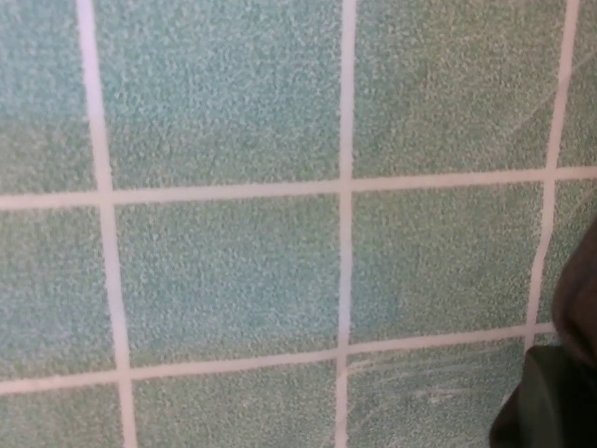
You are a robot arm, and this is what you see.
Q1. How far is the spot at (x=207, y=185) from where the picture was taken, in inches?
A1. 5.2 in from the camera.

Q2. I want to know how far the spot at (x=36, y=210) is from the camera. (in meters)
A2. 0.126 m, roughly.

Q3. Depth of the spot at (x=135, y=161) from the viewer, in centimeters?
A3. Looks like 12.7 cm.

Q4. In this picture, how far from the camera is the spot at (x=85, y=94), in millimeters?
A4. The spot at (x=85, y=94) sits about 122 mm away.

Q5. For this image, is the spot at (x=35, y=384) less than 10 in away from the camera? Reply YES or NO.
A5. YES.

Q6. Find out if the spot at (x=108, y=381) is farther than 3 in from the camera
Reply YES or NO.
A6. YES.

